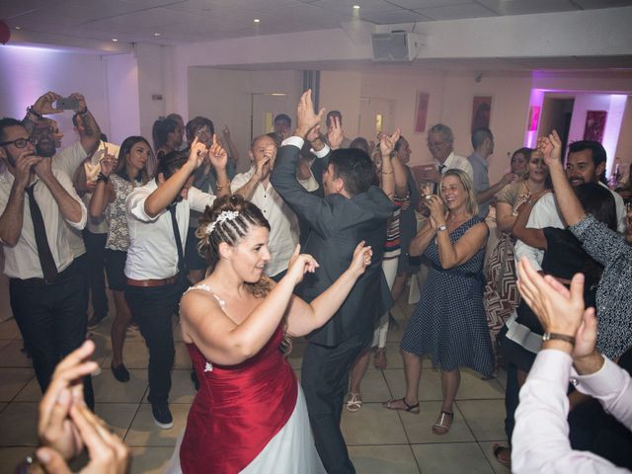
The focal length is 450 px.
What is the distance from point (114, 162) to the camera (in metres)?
3.22

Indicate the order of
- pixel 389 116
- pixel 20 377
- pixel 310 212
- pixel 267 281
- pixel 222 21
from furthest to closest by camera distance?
1. pixel 389 116
2. pixel 222 21
3. pixel 20 377
4. pixel 310 212
5. pixel 267 281

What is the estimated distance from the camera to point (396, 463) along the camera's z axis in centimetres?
267

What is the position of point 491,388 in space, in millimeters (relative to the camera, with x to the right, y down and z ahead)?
(1355, 1172, 3492)

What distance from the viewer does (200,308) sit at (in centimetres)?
159

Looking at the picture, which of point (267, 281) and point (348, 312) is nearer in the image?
point (267, 281)

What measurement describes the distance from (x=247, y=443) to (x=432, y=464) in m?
1.50

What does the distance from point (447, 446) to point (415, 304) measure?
7.43 feet

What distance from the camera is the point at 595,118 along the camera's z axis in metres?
11.2

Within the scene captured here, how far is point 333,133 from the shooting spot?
3.15 meters

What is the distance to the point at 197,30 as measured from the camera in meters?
5.84

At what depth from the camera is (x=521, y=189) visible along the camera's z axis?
3824mm

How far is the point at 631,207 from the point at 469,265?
960mm

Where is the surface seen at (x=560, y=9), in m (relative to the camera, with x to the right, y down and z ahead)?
(1.99, -1.86, 3.69)

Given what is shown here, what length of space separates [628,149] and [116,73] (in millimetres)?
11116

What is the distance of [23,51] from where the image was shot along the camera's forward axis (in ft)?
23.7

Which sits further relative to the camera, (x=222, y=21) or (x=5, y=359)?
(x=222, y=21)

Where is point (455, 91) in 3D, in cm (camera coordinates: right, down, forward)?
(328, -342, 1060)

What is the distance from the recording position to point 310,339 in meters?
2.38

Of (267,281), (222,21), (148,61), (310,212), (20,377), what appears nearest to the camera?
(267,281)

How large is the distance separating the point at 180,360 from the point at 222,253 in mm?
2283

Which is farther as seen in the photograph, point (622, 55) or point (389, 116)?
point (389, 116)

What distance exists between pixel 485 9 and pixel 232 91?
198 inches
